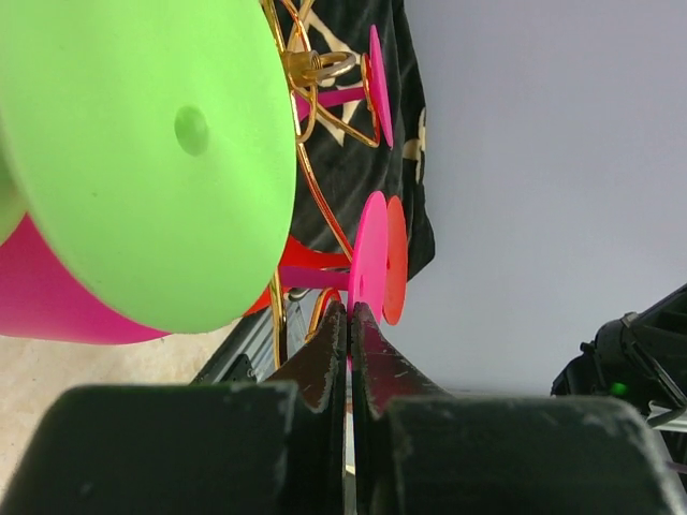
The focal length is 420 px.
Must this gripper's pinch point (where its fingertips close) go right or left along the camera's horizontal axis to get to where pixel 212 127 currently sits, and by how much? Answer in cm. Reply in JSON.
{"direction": "left", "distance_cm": 2.8}

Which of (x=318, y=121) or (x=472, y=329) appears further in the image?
(x=472, y=329)

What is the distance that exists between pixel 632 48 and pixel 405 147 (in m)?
0.30

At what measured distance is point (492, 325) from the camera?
781 mm

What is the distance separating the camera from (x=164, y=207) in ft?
0.23

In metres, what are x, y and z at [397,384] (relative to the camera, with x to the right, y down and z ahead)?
(0.009, 0.024, 0.078)

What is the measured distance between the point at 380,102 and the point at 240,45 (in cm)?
18.2

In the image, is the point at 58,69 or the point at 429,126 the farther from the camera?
the point at 429,126

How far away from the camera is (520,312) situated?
74.9 cm

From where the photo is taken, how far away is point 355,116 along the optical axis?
1.638 ft

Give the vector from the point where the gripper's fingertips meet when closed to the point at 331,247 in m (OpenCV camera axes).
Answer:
(-0.025, -0.034, 0.426)

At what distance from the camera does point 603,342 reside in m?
0.39

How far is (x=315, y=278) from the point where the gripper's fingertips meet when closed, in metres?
0.02

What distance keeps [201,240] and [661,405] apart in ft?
1.43

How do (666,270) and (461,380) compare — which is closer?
(666,270)

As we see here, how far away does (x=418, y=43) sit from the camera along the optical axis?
0.57 metres

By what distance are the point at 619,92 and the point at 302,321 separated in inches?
26.89

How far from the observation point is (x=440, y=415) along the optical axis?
33mm

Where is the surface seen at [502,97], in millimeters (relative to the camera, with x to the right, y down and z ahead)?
(213, -223, 576)

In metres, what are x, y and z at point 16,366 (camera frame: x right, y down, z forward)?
(-0.290, 0.094, 0.361)

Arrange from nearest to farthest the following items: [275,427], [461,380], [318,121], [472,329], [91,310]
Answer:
1. [275,427]
2. [91,310]
3. [318,121]
4. [472,329]
5. [461,380]

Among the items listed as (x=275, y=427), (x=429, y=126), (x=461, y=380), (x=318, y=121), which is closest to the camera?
(x=275, y=427)

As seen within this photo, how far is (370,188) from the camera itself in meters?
0.54

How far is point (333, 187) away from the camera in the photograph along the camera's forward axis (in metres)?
0.52

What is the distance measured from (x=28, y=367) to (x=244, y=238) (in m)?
0.40

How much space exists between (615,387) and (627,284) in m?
0.35

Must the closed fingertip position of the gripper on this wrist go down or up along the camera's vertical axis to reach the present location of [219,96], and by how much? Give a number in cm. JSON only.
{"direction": "up", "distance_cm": 5.2}
